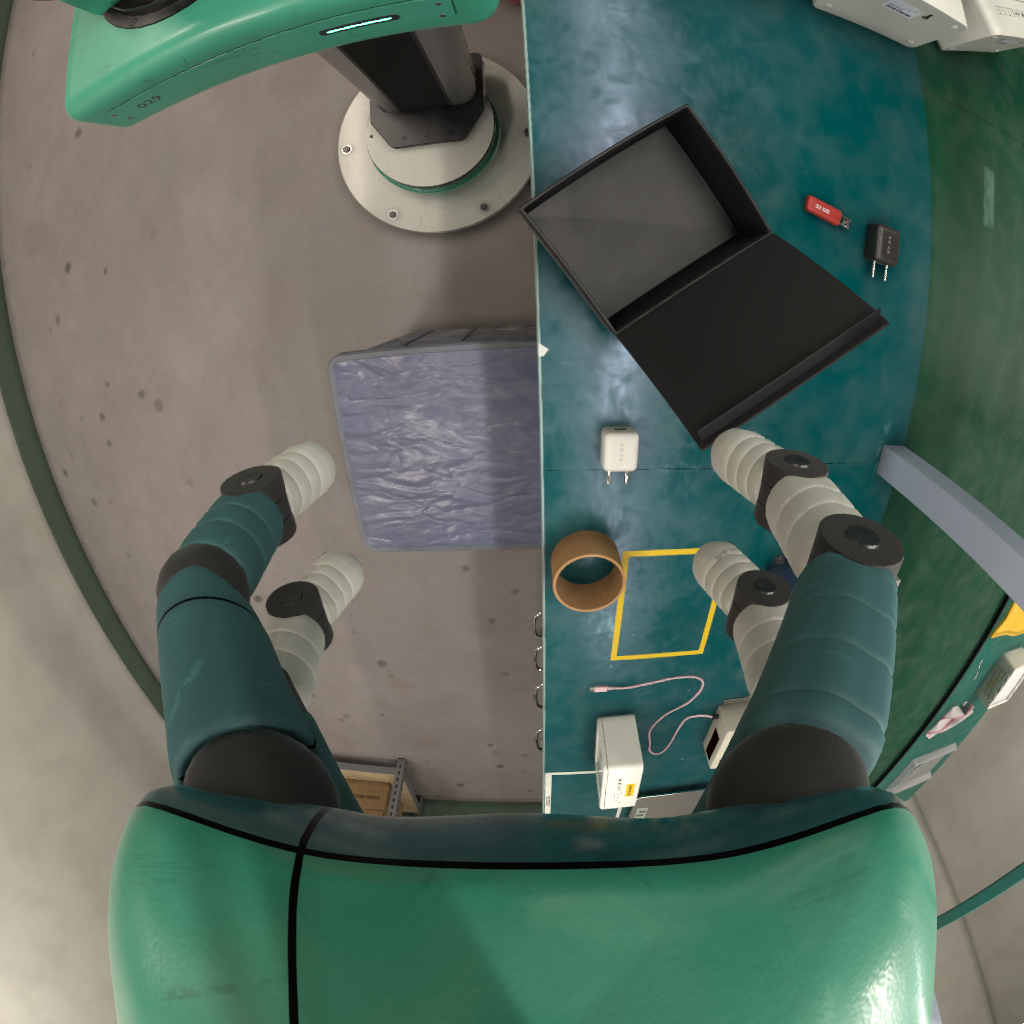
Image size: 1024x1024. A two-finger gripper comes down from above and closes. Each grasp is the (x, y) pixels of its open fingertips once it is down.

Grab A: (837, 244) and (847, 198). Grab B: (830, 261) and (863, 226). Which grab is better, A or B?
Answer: A

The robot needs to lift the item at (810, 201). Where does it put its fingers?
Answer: [[823, 231], [830, 195]]

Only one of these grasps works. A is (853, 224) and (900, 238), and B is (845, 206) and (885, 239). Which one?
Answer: A

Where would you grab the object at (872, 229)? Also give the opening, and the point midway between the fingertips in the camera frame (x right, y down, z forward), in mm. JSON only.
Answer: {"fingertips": [[866, 215], [884, 286]], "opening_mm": 83, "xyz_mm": [394, -282, 363]}

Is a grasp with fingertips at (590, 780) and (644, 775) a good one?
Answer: Yes

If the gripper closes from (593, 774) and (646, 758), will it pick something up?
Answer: Yes

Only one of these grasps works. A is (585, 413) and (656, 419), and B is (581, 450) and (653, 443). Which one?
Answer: B

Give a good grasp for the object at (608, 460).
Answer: [[591, 448], [644, 446]]

